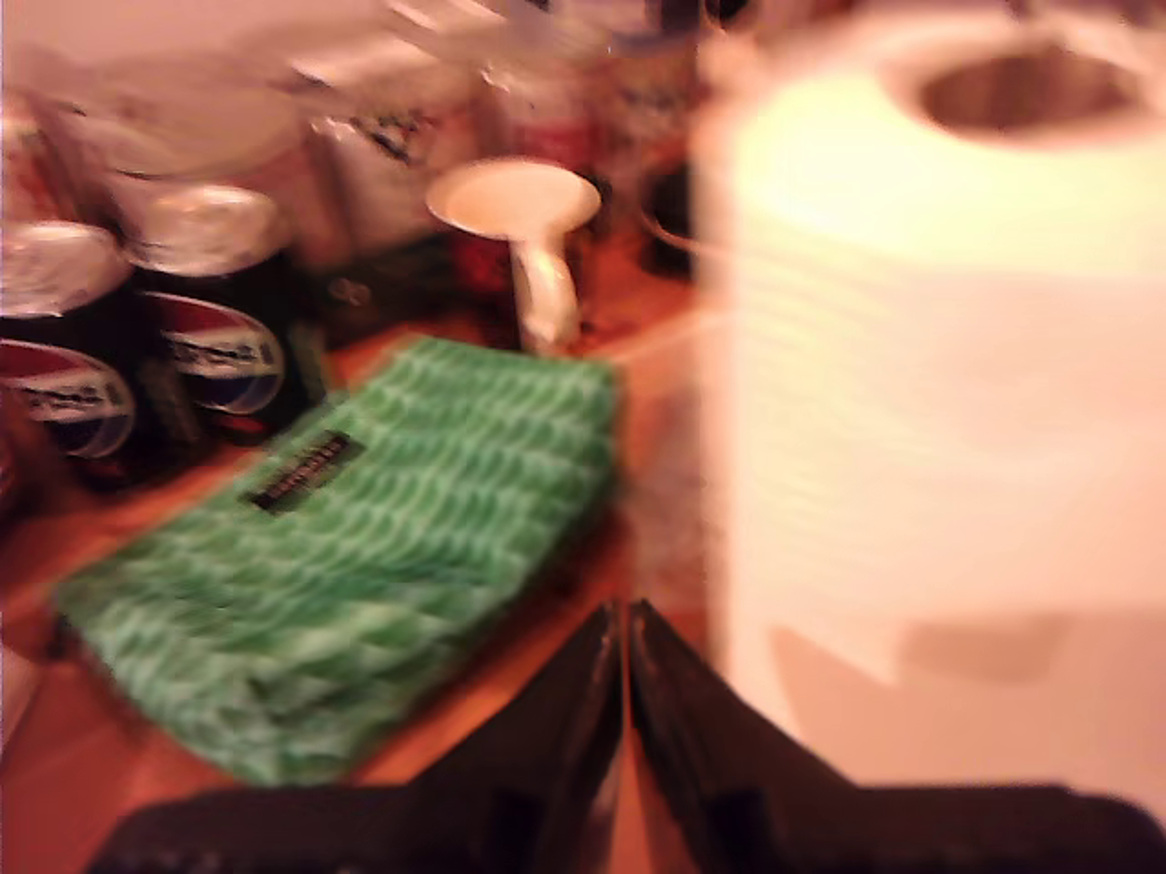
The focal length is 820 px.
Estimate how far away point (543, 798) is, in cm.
7.5
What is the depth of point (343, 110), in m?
0.43
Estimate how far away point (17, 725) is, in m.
0.31
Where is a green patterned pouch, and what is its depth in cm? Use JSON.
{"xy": [356, 528], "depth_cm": 35.2}
